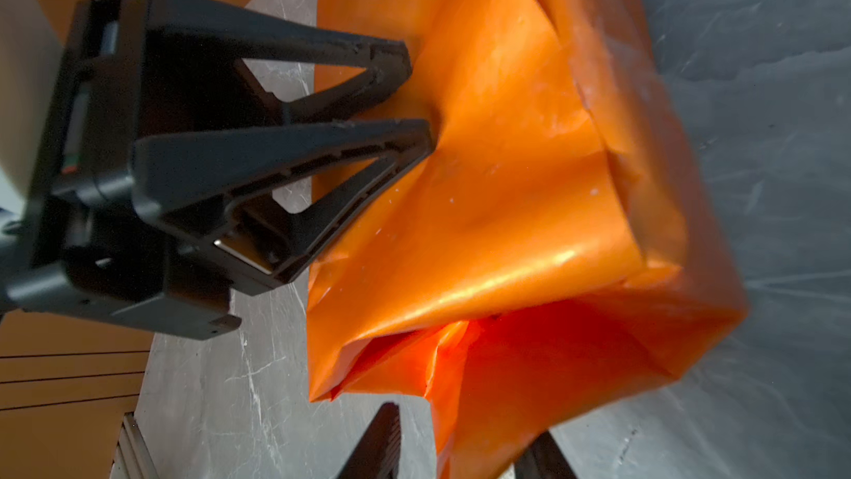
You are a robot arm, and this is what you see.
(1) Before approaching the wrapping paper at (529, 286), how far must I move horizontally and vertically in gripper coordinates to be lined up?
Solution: right 1.7 centimetres; up 3.8 centimetres
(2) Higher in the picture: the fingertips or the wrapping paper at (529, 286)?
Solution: the wrapping paper at (529, 286)
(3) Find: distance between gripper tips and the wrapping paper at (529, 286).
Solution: 4.2 centimetres
